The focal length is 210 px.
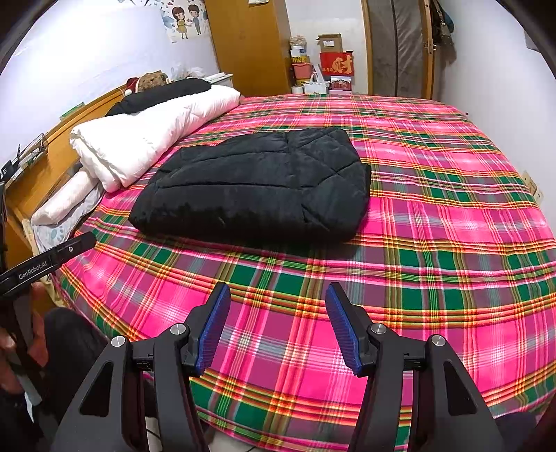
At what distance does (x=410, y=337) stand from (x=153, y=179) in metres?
0.62

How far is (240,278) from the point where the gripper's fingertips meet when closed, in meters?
0.22

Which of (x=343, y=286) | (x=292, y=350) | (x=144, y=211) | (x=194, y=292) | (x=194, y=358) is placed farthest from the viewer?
(x=144, y=211)

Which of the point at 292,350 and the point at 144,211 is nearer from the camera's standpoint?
the point at 292,350

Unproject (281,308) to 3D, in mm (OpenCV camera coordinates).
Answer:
(8, 107, 294)

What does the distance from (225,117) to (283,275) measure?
100.1cm

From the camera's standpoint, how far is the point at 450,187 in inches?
15.33

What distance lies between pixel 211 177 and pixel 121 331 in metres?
0.33

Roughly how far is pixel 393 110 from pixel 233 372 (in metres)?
1.12

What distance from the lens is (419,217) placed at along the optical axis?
0.35 meters

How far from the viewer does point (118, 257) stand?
413 mm

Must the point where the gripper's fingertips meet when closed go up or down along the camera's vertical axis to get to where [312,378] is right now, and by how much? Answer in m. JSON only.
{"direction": "down", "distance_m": 0.145}

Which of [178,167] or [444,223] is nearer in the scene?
[444,223]

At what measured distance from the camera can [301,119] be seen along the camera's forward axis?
0.78 m

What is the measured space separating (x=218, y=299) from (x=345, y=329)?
0.06 m

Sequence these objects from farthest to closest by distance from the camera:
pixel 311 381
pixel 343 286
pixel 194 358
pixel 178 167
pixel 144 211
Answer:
pixel 178 167 → pixel 144 211 → pixel 343 286 → pixel 311 381 → pixel 194 358

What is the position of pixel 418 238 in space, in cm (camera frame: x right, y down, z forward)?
(25.9, 0.9, 32.6)

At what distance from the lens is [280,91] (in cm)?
205.7

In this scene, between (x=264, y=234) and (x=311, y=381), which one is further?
(x=264, y=234)

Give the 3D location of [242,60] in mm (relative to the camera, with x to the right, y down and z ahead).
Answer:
(-383, -1947, 1792)

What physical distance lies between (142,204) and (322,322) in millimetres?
429

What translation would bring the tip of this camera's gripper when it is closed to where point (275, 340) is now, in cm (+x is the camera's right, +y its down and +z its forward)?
(-0.3, 10.8, 13.4)

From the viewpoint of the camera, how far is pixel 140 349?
6.6 cm

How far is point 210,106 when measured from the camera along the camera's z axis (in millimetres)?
920

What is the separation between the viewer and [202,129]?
0.93 metres

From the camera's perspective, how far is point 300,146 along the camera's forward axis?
37.1 centimetres

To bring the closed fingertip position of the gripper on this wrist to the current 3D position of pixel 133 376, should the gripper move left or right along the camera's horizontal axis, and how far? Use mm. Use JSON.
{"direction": "left", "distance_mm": 57}
